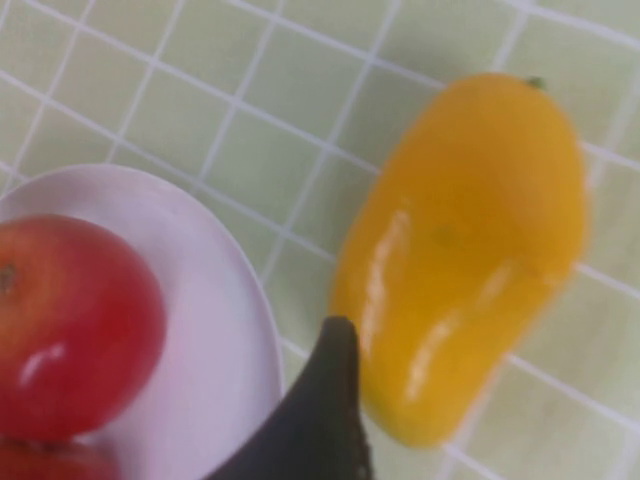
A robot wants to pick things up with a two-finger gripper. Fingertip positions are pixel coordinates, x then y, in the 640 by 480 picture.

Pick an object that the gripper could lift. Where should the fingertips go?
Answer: [[351, 201], [578, 326]]

